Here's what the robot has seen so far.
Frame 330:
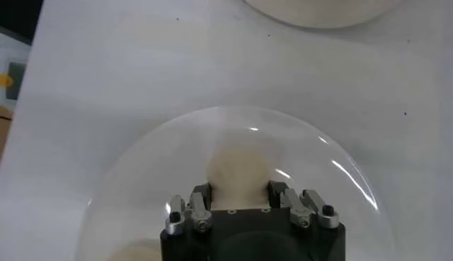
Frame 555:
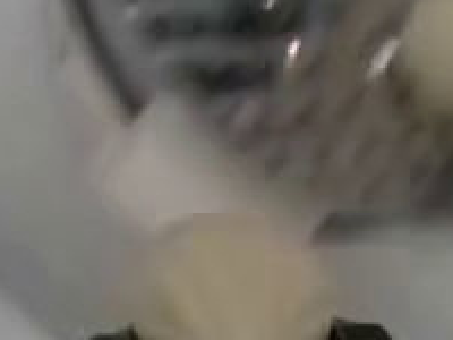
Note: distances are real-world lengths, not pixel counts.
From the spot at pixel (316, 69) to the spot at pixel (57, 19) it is 0.192 m.
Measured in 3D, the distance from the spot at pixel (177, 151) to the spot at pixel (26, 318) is 0.196 m.
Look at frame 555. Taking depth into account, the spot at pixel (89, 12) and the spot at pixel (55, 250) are 0.188 m apart.
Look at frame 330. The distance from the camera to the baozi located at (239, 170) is 0.230 m.
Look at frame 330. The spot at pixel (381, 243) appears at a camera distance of 0.244 m.
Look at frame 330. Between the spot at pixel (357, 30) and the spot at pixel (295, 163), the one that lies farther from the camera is the spot at pixel (357, 30).
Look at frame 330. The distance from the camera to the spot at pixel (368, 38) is 0.289 m.
